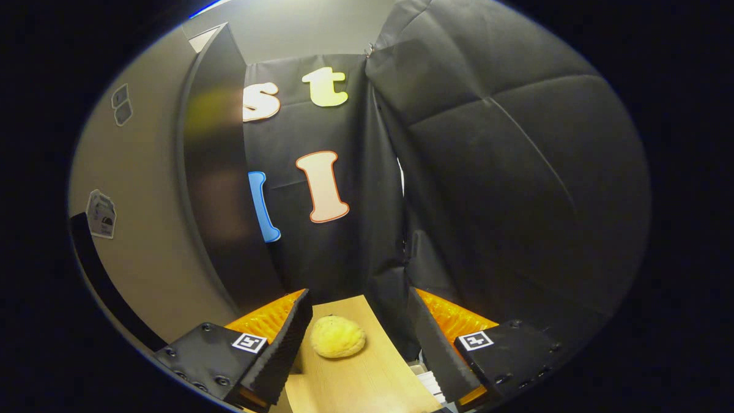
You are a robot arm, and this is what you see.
Can you tell how far pixel (x=463, y=147) is from the camera (millimetres)? Leave out the unit. Answer: 352
Tell me the distance from the viewpoint to pixel (x=490, y=92). (Unit: millimetres) Leave out the unit. Answer: 223
Estimate the camera's range to pixel (x=363, y=357). (Unit: millimetres) Leave out the unit. Answer: 433
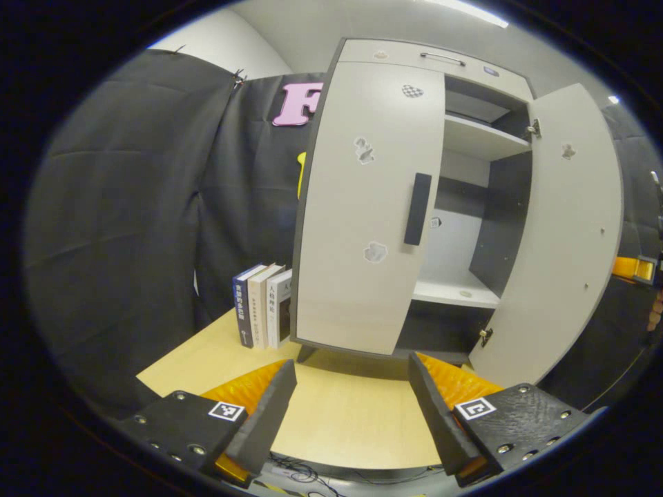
Can you tell how far the dark vertical handle at (x=418, y=208) is from the camera (millimetres)? Leave out the unit. Answer: 404
Tell me the distance from the viewpoint to the table at (x=337, y=414). (Unit: millimetres) Leave out the unit. Answer: 441
Estimate the camera's range to the shelves at (x=458, y=293). (Unit: millimetres) Leave out the unit. Answer: 530
